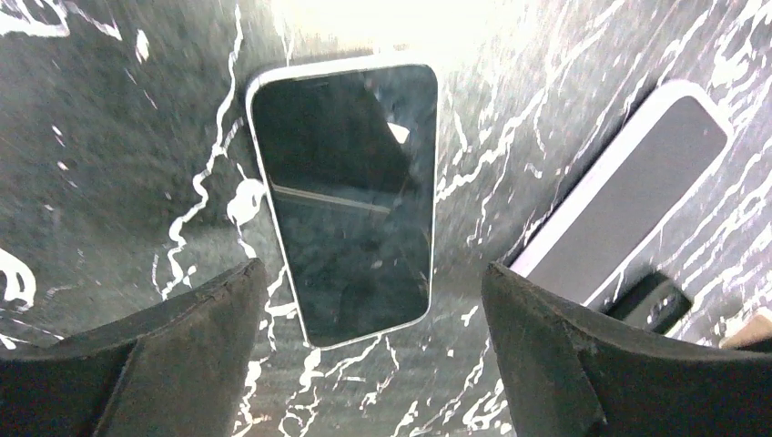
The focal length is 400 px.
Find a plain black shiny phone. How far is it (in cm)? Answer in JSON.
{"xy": [350, 195], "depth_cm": 17.4}
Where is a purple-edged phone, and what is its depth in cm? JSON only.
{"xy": [629, 195], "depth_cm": 21.9}
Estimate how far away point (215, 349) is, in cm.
10.4
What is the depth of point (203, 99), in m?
0.13
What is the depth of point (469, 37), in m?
0.15
